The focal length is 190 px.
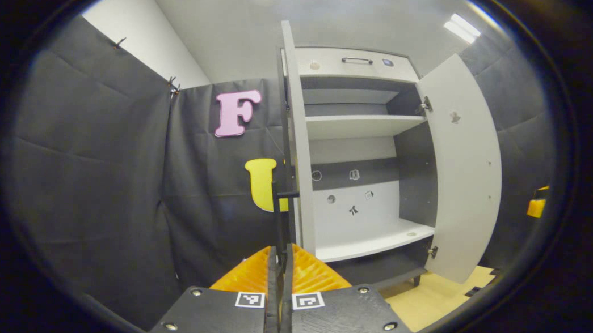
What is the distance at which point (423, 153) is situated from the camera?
607 millimetres

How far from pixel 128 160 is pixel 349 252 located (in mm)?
1070

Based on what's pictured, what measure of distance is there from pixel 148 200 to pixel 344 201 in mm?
1012

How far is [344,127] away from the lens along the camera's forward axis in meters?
0.605

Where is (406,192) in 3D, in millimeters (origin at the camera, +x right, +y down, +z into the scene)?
(531, 147, 752)

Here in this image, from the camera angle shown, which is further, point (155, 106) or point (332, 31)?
point (332, 31)

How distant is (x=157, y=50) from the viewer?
941 mm

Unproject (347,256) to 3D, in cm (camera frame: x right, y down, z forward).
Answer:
(16.5, 32.3, 49.0)

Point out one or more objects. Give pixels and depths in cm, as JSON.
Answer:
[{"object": "black handle", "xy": [356, 61], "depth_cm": 54.0}, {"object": "grey double-door shoe cabinet", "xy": [361, 126], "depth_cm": 59.7}]

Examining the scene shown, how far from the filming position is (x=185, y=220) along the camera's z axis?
907 mm

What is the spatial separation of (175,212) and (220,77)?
8.256 feet

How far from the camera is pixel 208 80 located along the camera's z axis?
2404 mm

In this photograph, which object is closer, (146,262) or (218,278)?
(146,262)

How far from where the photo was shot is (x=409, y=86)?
0.578 m

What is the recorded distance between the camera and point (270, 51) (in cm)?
193.8

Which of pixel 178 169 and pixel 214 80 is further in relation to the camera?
pixel 214 80

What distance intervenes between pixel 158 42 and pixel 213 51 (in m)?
0.939

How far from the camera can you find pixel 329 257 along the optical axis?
1.652 feet
